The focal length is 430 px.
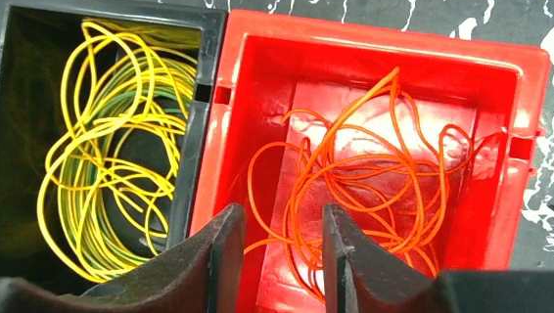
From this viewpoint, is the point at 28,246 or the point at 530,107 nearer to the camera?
the point at 530,107

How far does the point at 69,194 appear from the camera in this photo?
0.832 feet

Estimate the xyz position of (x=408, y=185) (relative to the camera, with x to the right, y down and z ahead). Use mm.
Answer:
(68, 15, 216)

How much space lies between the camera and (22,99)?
0.724 ft

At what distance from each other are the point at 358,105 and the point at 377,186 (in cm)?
6.5

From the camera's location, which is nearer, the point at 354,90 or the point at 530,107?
the point at 530,107

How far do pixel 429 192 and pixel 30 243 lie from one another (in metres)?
0.221

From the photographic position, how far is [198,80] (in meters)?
0.176

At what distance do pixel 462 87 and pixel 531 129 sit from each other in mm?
46

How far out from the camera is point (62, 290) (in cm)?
26.2

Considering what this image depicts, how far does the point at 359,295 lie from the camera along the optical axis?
0.230 ft

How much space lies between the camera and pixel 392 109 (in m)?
0.192

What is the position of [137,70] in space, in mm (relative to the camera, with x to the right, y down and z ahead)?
(-62, -38, 195)

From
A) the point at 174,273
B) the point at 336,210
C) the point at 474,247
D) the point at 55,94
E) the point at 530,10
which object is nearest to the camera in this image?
the point at 174,273

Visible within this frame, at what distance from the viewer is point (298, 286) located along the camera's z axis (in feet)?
0.790

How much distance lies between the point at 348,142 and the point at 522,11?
0.111 metres

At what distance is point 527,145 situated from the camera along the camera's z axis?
5.45 inches

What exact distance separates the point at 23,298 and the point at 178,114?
9.03 inches

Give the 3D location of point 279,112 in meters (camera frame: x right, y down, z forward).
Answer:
(0.002, -0.023, 0.222)

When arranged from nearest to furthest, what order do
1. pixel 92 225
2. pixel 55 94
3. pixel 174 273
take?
pixel 174 273
pixel 55 94
pixel 92 225

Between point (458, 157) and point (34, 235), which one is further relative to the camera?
point (34, 235)

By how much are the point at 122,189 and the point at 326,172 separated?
0.128 m

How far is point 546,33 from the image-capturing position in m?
0.205
